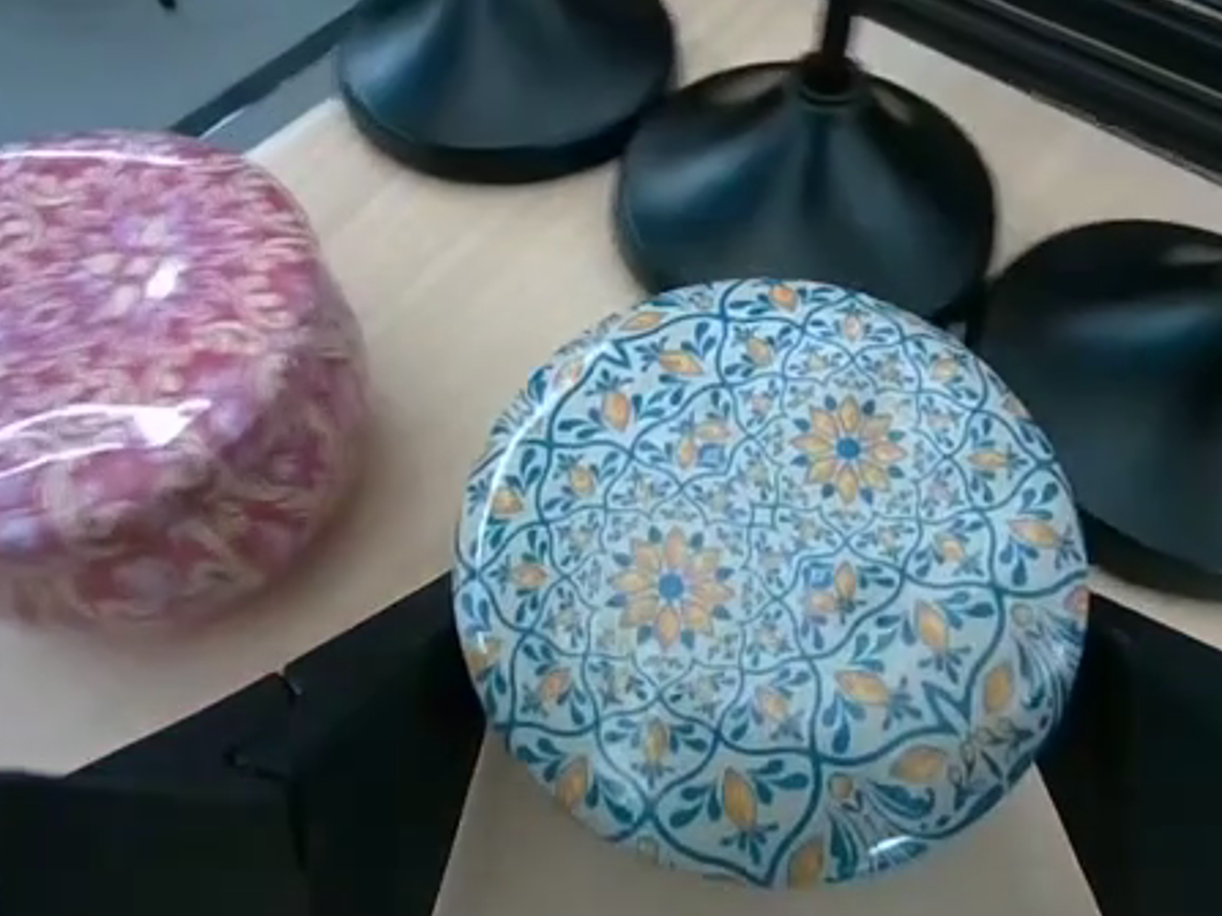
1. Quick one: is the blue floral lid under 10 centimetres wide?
yes
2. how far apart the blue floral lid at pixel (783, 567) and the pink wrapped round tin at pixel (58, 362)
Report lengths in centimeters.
8.3 centimetres
